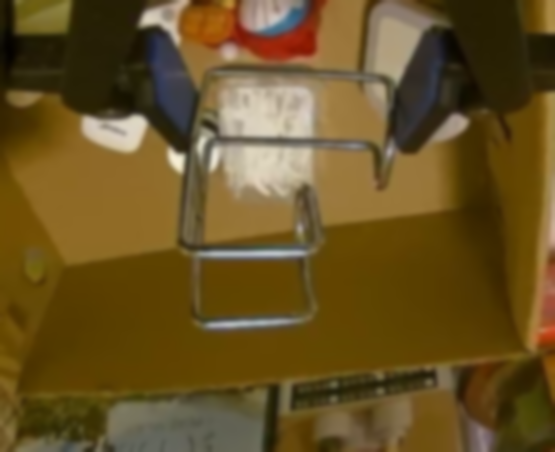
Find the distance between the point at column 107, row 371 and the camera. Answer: Approx. 13.9 inches.
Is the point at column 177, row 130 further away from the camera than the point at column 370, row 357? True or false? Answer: False.
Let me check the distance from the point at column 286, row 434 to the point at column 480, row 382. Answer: Approx. 5.5 inches.
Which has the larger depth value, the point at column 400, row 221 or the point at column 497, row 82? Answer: The point at column 400, row 221.
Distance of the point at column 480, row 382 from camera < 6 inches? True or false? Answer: False.
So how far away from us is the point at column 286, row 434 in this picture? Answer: Approx. 15.6 inches.
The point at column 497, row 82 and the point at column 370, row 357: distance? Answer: Approx. 9.5 inches.
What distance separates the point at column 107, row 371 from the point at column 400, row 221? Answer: Approx. 8.5 inches.
